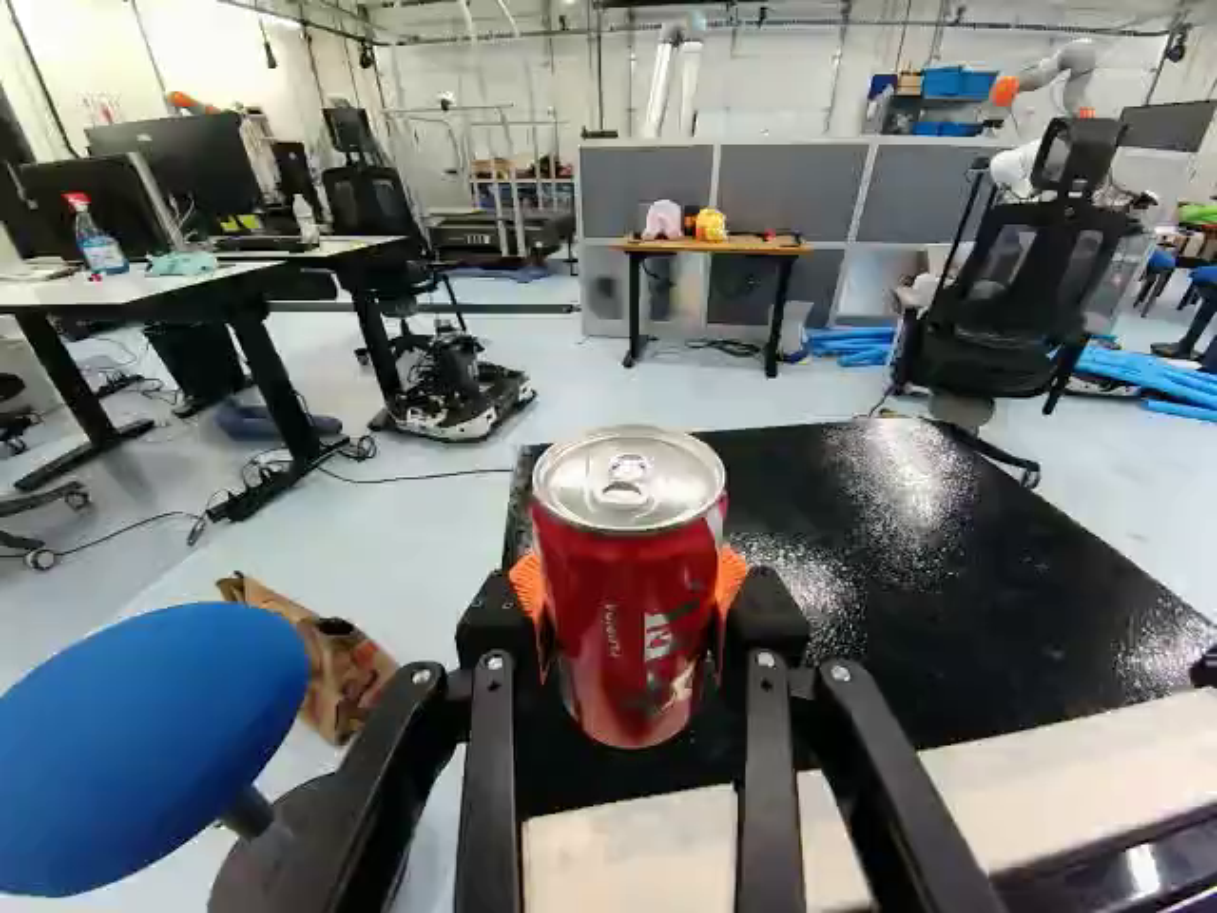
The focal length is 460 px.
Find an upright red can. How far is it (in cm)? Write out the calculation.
Pixel: (626, 638)
Endpoints: (546, 586), (714, 586)
Apparent size = 714 − 546 = 168 px
Real size ≈ 4.9 cm
Distance = focal length × real size / apparent size = 460 × 4.9 / 168 = 13.4 cm
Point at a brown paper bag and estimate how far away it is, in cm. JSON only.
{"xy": [324, 657], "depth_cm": 88.2}
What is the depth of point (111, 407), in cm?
241.8
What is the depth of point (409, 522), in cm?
160.5
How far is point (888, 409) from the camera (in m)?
2.363
